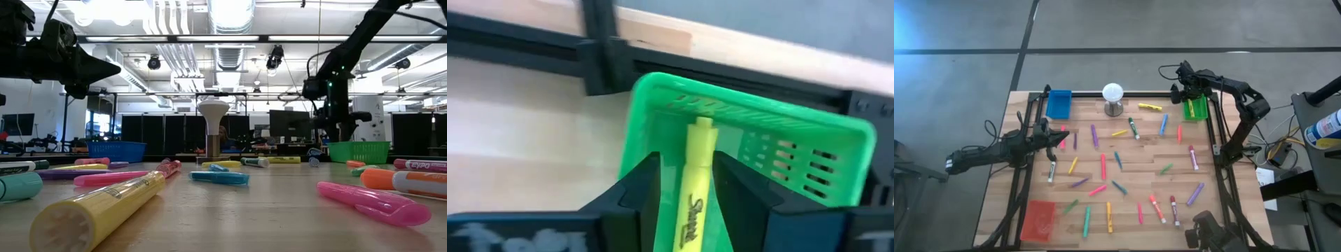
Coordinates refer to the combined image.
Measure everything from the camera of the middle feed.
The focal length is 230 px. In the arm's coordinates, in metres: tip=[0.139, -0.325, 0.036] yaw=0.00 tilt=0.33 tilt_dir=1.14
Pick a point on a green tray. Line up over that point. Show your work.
Green tray: at (655, 120)
Going straight down, the gripper lands at: (685, 157)
Gap right in the image: about -0.014 m
Gap up in the image: about 0.019 m
Image right, in the arm's axes = (cos(yaw), sin(yaw)) = (cos(0.00), sin(0.00)) = (1.000, 0.000)
Image up, in the arm's axes = (-sin(yaw), cos(yaw)) = (0.000, 1.000)
Move = gap right * image right + gap up * image up = -0.014 * (1.000, 0.000) + 0.019 * (0.000, 1.000) = (-0.014, 0.019) m
Target = tip + move = (0.139, -0.325) + (-0.014, 0.019) = (0.125, -0.306) m
Length of the move = sqrt((-0.014)^2 + 0.019^2) = 0.024 m
Lined up before the move (within 0.02 m)? 0.024 >= 0.02, so no
